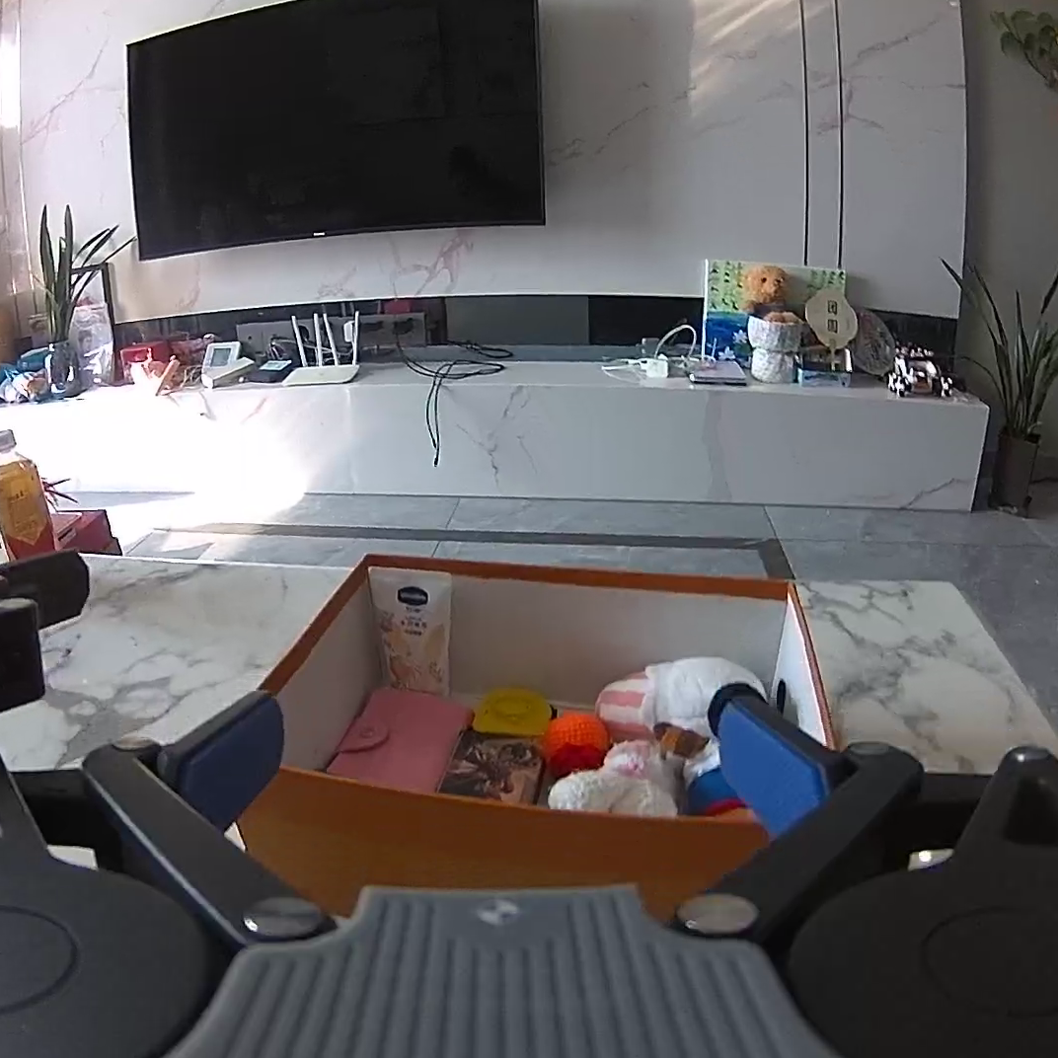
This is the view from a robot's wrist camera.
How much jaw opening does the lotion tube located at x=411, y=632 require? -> About 51 millimeters
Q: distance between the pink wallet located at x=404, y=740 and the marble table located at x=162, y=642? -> About 291 millimeters
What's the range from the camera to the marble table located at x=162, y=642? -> About 621 millimeters
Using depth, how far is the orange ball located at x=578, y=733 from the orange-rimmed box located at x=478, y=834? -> About 144 millimeters
